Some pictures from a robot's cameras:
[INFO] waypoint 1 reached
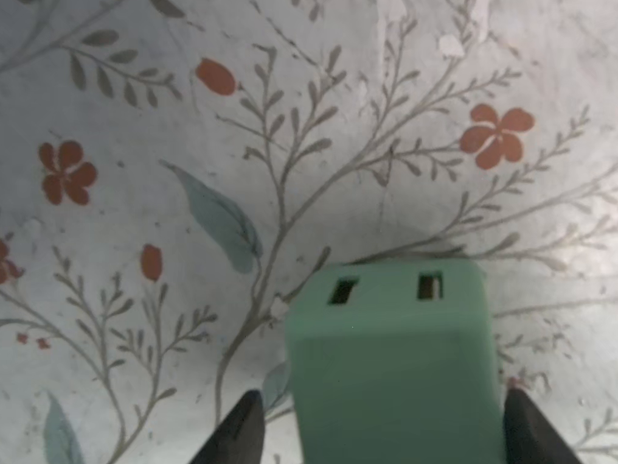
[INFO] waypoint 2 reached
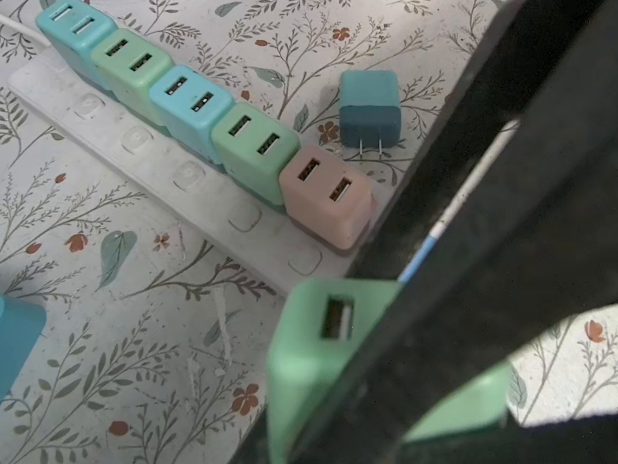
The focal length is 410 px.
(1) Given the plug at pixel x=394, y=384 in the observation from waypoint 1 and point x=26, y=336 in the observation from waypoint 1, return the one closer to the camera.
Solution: The plug at pixel x=394, y=384 in the observation from waypoint 1.
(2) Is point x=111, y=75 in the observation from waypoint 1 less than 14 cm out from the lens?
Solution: Yes.
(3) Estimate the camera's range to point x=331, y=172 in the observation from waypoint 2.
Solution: 19.4 cm.
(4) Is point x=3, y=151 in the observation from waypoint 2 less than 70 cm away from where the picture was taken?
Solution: Yes.
